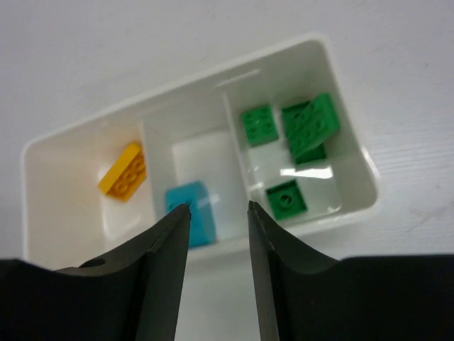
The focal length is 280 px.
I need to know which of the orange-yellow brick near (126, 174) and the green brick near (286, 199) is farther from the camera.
The orange-yellow brick
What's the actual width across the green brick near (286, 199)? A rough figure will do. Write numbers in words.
Three centimetres
